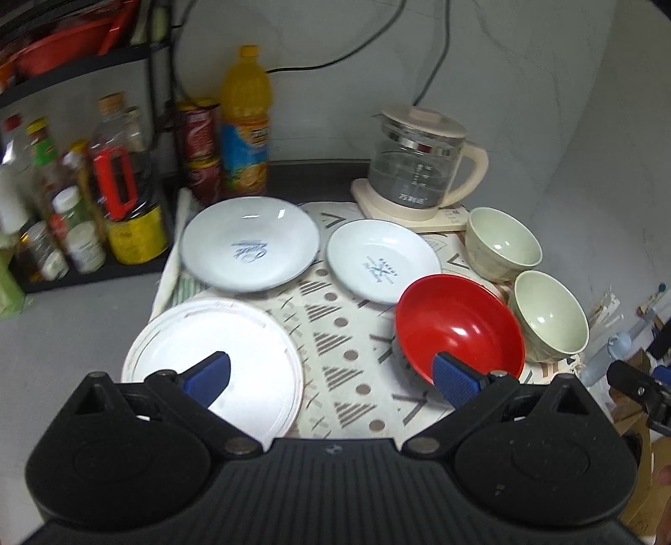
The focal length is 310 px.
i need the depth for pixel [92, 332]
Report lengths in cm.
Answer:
32.4 cm
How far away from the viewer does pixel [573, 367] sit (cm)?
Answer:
39.5 cm
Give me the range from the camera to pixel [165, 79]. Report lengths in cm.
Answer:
36.2 cm
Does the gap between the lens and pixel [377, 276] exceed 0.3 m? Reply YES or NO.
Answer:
YES
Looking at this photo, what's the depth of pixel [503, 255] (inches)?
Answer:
20.5 in
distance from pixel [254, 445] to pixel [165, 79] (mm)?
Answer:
524 mm
